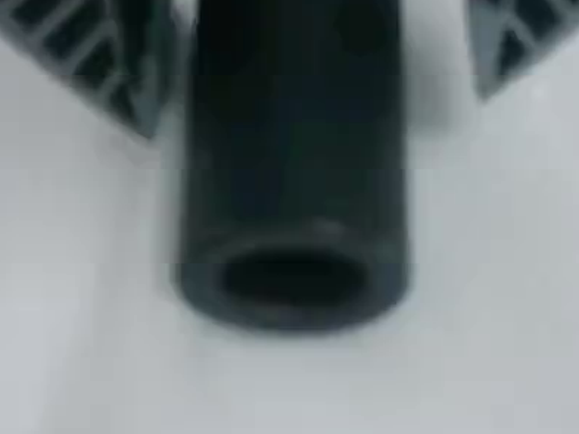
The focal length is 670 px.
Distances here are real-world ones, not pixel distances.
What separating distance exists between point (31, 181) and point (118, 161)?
0.02 meters

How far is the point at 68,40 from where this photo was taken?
0.09m

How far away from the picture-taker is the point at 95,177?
0.14 meters

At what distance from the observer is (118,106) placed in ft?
0.35

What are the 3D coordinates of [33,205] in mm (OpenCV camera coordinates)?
(-51, -2, 137)

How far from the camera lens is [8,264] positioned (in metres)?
0.14

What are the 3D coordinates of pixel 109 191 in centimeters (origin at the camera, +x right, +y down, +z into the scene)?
(-3.6, -0.5, 13.6)

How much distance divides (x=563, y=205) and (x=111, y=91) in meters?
0.09

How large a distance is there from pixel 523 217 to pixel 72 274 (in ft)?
0.31

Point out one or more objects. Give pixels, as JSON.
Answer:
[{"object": "black sleeve", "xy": [295, 143]}]

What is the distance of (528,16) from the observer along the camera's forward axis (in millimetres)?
84

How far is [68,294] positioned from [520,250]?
0.10 metres

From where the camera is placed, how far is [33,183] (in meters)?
0.14

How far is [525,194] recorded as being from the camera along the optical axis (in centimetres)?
13.5

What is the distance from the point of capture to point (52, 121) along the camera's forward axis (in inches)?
5.10
